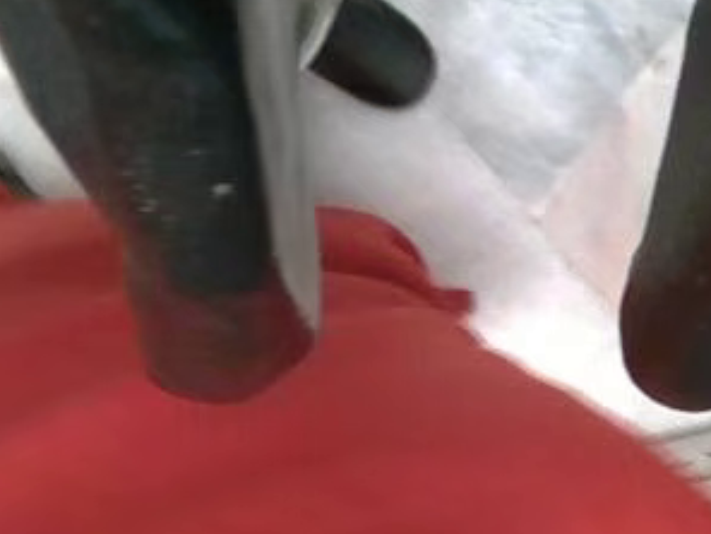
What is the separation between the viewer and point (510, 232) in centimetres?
69.8

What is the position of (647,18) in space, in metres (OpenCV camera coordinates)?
(0.202, -0.170, 0.667)

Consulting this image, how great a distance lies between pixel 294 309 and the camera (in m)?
0.087

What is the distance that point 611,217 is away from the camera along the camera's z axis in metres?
0.690

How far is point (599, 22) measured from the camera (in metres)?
0.670

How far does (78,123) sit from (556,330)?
0.666 m

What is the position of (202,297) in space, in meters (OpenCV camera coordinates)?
(-0.012, 0.003, 0.077)

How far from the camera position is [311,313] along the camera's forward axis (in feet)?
0.302

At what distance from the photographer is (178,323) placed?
83 millimetres

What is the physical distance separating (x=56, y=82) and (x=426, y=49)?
2.036 feet

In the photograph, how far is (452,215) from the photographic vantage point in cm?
69.9

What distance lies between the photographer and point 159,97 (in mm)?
62

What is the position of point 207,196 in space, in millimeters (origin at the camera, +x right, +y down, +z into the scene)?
(-10, -5, 66)

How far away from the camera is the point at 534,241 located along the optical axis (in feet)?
2.288
